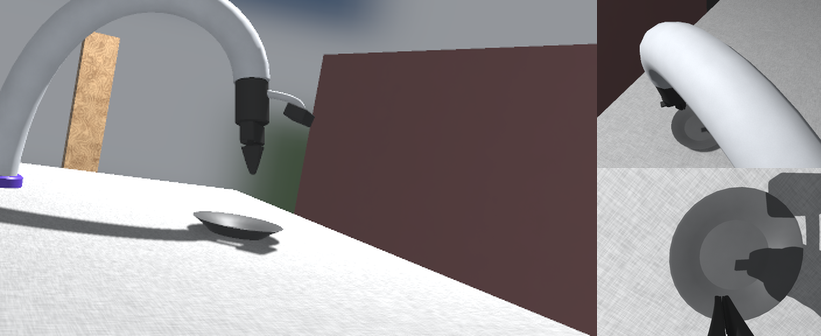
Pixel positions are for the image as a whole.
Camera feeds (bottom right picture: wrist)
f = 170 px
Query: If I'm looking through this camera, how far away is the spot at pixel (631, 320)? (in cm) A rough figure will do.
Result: about 22 centimetres
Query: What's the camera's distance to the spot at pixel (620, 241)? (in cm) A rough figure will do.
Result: about 20 centimetres
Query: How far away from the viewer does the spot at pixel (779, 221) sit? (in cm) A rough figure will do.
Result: about 20 centimetres
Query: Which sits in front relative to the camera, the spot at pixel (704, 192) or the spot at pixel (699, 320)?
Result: the spot at pixel (704, 192)
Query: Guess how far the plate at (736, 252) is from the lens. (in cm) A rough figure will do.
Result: about 22 centimetres
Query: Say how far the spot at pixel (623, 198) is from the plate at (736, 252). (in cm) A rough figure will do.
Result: about 14 centimetres
